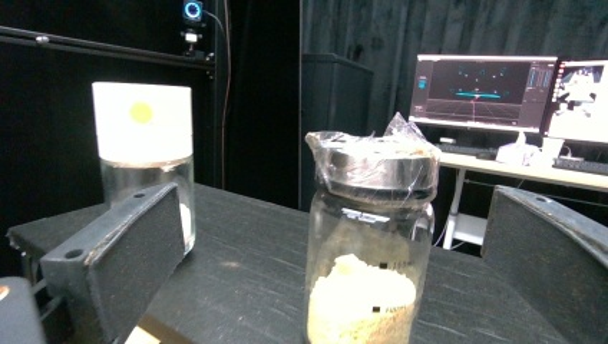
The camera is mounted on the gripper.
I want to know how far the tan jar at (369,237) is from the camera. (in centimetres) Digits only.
12.9
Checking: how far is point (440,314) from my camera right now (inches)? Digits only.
7.7
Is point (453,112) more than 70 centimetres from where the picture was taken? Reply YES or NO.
YES
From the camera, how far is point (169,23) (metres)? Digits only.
1.237
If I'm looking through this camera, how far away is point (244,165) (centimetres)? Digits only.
154.1
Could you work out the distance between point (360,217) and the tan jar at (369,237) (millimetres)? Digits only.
9
